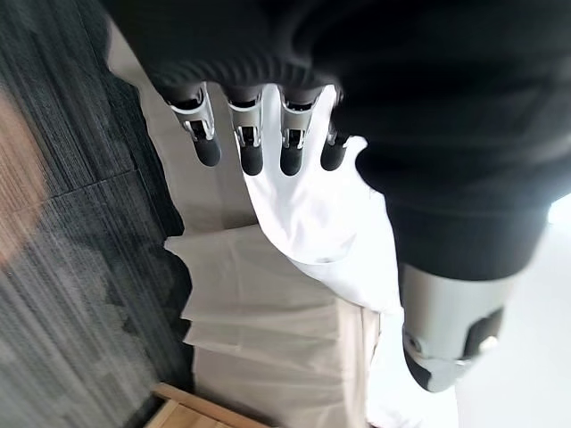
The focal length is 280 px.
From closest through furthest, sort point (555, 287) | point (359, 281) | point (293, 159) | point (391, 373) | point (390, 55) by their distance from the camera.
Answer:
point (390, 55)
point (293, 159)
point (359, 281)
point (391, 373)
point (555, 287)

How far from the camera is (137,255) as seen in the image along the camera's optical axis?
75.8 centimetres

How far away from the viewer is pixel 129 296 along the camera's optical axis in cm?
74.7

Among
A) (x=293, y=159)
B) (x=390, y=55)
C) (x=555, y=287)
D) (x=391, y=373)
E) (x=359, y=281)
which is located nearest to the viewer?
(x=390, y=55)

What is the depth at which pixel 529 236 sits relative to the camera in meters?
0.065

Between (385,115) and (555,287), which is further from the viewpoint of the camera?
(555,287)

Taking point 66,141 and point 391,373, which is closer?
point 66,141

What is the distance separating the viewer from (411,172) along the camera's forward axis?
0.066 metres

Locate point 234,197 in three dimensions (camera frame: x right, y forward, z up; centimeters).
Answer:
(-8.9, 44.2, 5.0)

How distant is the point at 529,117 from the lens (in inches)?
2.00

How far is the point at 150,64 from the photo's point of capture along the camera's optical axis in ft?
0.246

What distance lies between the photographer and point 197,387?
83.8cm

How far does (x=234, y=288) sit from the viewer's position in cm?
55.7

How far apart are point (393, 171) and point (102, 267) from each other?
783 millimetres

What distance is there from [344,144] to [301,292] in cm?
40.5

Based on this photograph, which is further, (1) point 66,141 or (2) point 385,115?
(1) point 66,141

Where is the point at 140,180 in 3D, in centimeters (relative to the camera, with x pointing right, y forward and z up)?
(-39.8, 74.7, 12.8)

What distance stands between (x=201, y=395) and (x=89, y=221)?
59.1 centimetres

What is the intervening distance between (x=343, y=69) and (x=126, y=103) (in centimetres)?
80.1

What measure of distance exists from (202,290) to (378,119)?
0.589 meters

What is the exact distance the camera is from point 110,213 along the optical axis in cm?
68.6

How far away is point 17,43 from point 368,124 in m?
0.753

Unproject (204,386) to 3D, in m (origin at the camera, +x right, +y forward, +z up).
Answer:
(-0.250, 0.819, -0.460)
